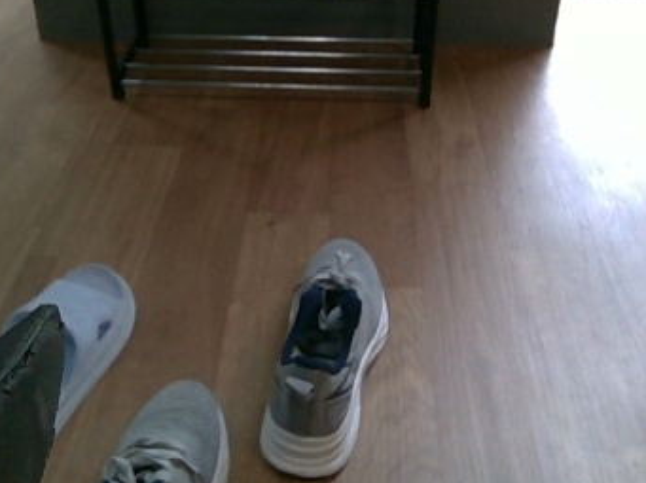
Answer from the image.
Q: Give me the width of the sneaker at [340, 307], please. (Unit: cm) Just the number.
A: 8
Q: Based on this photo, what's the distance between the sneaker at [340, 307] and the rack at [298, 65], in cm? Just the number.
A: 68
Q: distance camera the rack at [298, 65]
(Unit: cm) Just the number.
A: 129
